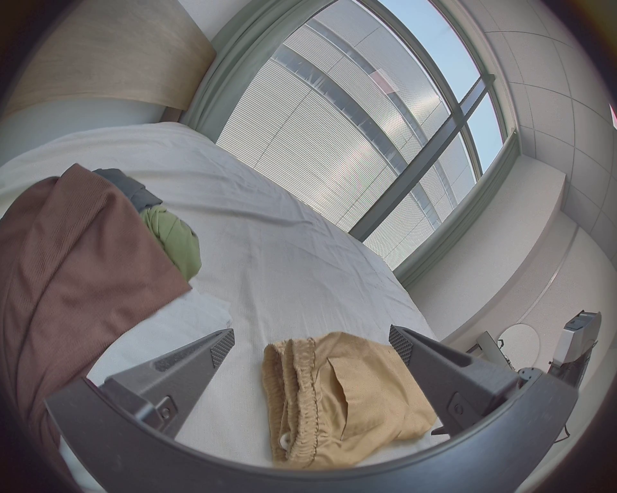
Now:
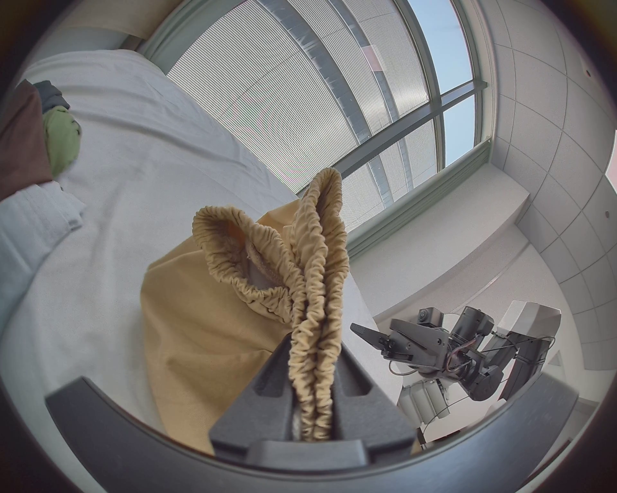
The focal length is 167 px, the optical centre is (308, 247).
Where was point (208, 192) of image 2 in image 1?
[302, 261]
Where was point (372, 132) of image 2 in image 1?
[408, 161]
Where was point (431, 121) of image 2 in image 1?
[459, 135]
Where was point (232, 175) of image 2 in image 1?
[308, 237]
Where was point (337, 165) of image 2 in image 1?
[382, 201]
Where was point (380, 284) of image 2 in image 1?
[441, 308]
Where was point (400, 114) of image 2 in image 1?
[428, 136]
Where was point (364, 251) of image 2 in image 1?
[421, 275]
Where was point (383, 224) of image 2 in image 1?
[435, 246]
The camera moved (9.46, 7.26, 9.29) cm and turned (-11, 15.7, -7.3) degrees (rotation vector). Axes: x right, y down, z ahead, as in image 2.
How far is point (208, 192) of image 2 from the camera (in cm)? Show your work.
In image 1: (302, 261)
Lens distortion: too large to triangulate
Depth: about 35.0 cm
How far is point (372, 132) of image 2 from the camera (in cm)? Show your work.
In image 1: (408, 161)
Lens distortion: too large to triangulate
Depth: about 120.3 cm
